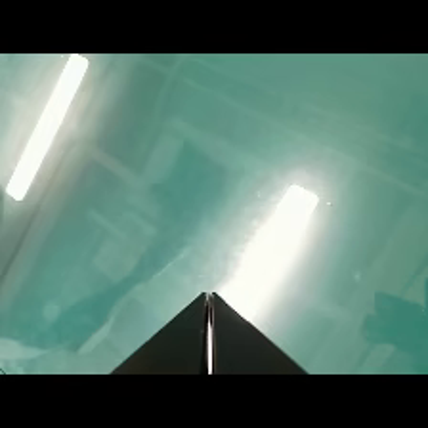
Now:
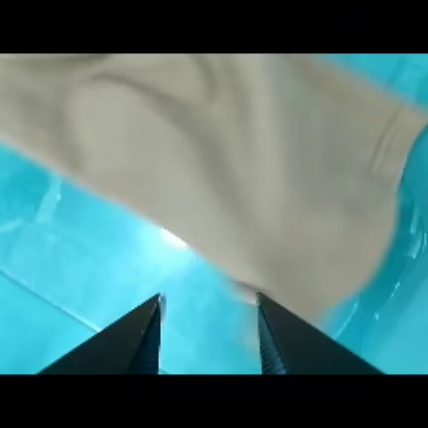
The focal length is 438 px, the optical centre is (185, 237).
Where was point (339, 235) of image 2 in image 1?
out of view
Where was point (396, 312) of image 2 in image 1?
out of view
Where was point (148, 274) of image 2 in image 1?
out of view
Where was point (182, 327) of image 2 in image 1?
out of view
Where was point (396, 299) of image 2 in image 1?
out of view
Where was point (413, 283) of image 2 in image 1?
out of view
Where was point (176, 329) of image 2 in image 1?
out of view
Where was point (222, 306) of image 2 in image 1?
out of view
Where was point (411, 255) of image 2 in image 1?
out of view
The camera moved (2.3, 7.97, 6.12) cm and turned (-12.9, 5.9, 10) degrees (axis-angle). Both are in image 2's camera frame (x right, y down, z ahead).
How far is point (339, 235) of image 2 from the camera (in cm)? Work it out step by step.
In image 1: out of view, so can't triangulate
Depth: about 34.2 cm
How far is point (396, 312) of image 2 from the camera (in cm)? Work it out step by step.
In image 1: out of view, so can't triangulate
Depth: about 34.1 cm
